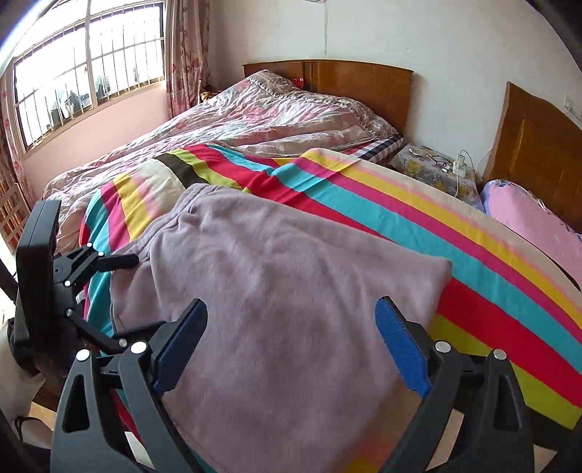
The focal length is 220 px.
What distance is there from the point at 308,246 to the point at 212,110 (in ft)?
5.25

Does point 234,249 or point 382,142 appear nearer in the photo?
point 234,249

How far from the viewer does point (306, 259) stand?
20.5cm

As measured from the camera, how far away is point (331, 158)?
0.48 meters

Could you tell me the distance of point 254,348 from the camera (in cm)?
15.5

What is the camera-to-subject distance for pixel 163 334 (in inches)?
2.91

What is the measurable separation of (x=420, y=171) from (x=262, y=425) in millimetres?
1210

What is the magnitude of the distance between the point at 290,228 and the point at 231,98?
1651 millimetres

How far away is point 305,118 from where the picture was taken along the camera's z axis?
115.9cm

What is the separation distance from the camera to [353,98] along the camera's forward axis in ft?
4.27

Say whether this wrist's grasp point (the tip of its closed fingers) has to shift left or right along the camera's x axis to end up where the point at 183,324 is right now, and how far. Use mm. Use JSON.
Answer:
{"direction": "left", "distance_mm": 48}

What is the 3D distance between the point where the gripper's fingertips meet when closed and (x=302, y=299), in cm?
5.3

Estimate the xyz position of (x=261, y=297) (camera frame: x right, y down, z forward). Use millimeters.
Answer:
(-26, 47, 182)

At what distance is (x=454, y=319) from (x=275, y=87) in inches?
68.74

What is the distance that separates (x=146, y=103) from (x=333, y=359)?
2431 millimetres

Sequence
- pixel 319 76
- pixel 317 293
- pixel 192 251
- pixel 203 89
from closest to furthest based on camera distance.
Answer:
pixel 317 293, pixel 192 251, pixel 319 76, pixel 203 89

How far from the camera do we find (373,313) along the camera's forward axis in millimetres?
168

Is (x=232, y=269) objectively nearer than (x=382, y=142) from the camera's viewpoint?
Yes

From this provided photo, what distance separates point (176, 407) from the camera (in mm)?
118

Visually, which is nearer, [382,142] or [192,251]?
[192,251]

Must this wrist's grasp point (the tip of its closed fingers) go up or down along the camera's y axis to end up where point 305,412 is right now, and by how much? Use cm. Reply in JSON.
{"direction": "down", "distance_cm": 8.2}

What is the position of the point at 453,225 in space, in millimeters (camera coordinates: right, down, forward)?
(278, -27, 315)

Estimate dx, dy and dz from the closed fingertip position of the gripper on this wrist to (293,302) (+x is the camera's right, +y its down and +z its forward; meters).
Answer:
(-0.001, 0.014, 0.050)

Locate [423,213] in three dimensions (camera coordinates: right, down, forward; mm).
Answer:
(227, -48, 338)

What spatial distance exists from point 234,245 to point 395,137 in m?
1.35

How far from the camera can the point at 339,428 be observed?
0.365ft

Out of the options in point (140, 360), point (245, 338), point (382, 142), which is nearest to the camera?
point (140, 360)
